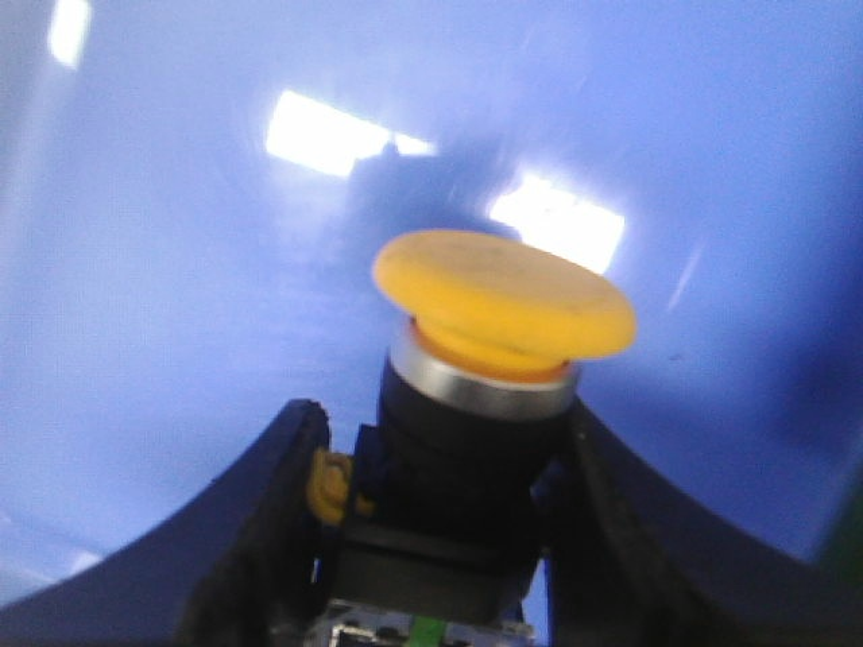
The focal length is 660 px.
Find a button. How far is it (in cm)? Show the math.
Position in the image: (502, 299)
Opposite edges: (375, 280), (633, 339)
Apparent size = √((633 − 375)² + (339 − 280)²) = 265 px
Actual size ≈ 4.4 cm
Depth = focal length × actual size / apparent size = 660 × 4.4 / 265 = 11.0 cm
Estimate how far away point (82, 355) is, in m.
0.173
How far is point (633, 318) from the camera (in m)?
0.113
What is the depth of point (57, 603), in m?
0.063
